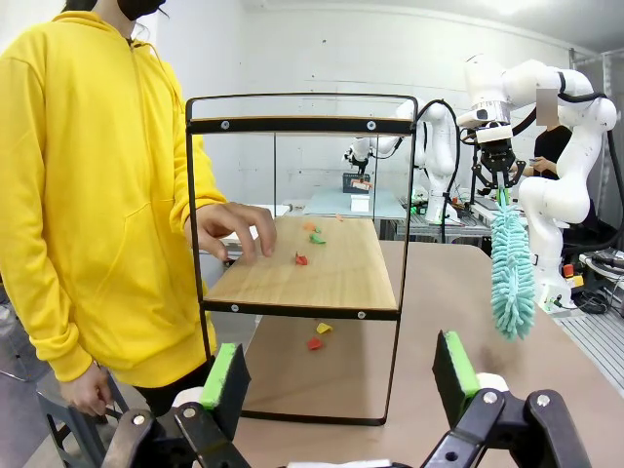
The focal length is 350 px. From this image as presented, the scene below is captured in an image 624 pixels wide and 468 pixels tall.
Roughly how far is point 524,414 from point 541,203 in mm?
997

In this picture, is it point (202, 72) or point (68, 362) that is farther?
point (202, 72)

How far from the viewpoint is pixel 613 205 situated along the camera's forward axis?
2.64 m

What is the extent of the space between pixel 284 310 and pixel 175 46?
7.089 ft

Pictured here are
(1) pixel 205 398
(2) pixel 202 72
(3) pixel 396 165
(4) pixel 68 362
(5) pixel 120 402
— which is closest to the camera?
(1) pixel 205 398

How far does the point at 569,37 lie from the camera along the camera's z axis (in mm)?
2758

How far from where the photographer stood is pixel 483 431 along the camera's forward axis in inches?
2.95

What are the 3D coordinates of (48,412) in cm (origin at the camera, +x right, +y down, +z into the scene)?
(-79.3, 52.0, 75.2)

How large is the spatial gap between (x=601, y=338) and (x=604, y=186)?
313.5cm

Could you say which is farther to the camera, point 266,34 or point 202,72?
point 266,34

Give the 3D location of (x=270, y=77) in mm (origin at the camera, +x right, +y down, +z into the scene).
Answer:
(-436, -1684, 3399)

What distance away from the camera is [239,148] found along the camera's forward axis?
11.344 feet

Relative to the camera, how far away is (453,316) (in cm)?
64.6

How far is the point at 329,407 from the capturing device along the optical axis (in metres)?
0.42

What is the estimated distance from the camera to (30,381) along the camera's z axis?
55.13 inches

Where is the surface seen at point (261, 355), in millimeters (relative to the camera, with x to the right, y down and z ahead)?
(-79, 179, 525)

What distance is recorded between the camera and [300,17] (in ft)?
10.60

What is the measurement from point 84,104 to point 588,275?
1.49 metres

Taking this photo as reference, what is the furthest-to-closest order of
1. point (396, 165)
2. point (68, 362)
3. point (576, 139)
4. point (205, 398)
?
point (396, 165)
point (576, 139)
point (68, 362)
point (205, 398)

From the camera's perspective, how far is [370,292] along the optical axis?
0.37 metres

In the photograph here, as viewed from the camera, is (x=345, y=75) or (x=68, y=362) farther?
(x=345, y=75)

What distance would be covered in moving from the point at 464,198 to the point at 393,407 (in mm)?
2417

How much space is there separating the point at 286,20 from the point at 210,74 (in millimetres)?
1356
